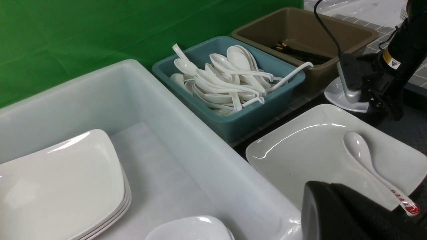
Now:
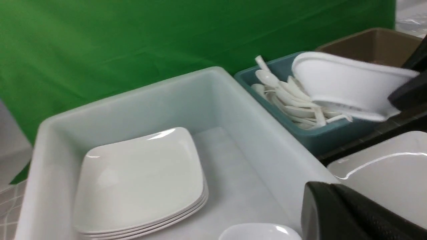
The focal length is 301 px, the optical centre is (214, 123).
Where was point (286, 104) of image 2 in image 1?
[205, 91]
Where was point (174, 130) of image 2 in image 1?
[88, 133]
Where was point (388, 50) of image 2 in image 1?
[298, 29]
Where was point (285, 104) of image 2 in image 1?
[204, 92]
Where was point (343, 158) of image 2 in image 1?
[260, 138]
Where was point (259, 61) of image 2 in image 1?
[176, 50]
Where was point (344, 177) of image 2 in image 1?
[262, 156]
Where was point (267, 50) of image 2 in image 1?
[183, 37]
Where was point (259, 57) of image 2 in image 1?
[175, 46]
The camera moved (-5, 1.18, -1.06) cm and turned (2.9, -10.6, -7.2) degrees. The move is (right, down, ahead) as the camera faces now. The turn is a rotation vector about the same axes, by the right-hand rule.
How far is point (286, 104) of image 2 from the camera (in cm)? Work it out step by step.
Match in image 1: (205, 91)
Lens distortion: small
Corrected for the turn = (205, 91) rotated by (-2.9, 10.6, 7.2) degrees = (264, 109)
Parallax in x = 264 - 286 = -22 px
Pixels from centre = 264 - 214 = 50 px
Depth = (focal length * move right - pixels from centre * move ahead) / parallax = (301 * (-5) - 50 * (-1.06)) / (-22) = (-1505 - (-53)) / (-22) = -1452 / (-22) = 66.0 cm
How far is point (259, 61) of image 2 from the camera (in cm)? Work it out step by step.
Match in image 1: (176, 50)
Lens distortion: small
Corrected for the turn = (176, 50) rotated by (-2.9, 10.6, 7.2) degrees = (240, 66)
Parallax in x = 240 - 259 = -19 px
Pixels from centre = 240 - 214 = 26 px
Depth = (focal length * move right - pixels from centre * move ahead) / parallax = (301 * (-5) - 26 * (-1.06)) / (-19) = (-1505 - (-27.56)) / (-19) = -1477.44 / (-19) = 77.8 cm
